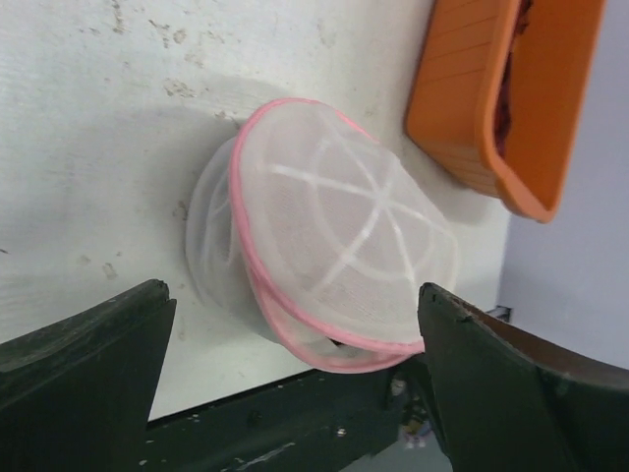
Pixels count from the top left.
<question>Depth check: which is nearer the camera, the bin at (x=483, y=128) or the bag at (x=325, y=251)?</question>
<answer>From the camera's viewpoint, the closer of the bin at (x=483, y=128) and the bag at (x=325, y=251) is the bag.</answer>
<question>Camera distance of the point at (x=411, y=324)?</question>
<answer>Relative to the camera, the point at (x=411, y=324) sits at a depth of 231 mm.</answer>
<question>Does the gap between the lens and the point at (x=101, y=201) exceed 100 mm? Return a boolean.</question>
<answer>true</answer>
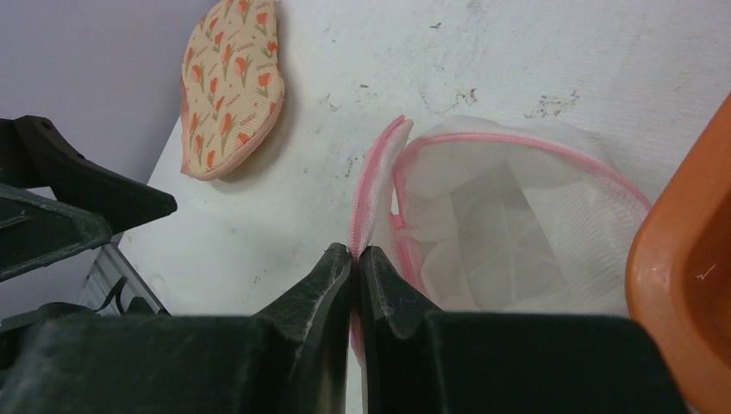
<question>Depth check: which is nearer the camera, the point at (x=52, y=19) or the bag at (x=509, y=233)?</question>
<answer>From the camera's viewpoint, the closer of the point at (x=52, y=19) and the bag at (x=509, y=233) is the bag at (x=509, y=233).</answer>
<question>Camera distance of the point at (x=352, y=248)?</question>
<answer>Relative to the camera, the point at (x=352, y=248) sits at a depth of 135 mm.</answer>
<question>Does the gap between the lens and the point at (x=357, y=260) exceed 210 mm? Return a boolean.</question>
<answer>false</answer>
